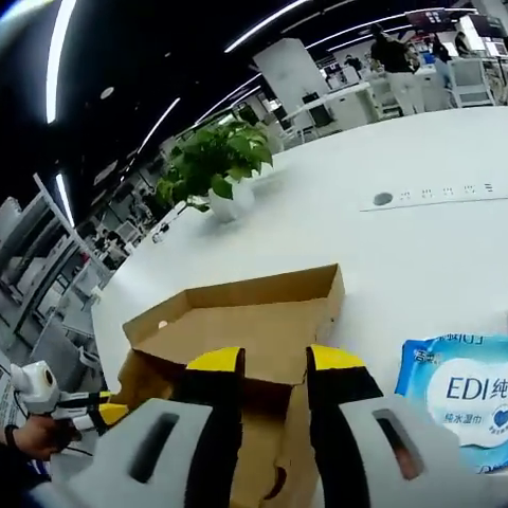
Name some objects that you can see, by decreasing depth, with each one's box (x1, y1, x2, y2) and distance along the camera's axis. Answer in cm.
1. white office chair: [116, 221, 142, 244]; 452.7 cm
2. white office chair: [342, 66, 360, 85]; 351.0 cm
3. white office chair: [369, 77, 400, 120]; 206.7 cm
4. green potted plant: [157, 122, 272, 221]; 54.1 cm

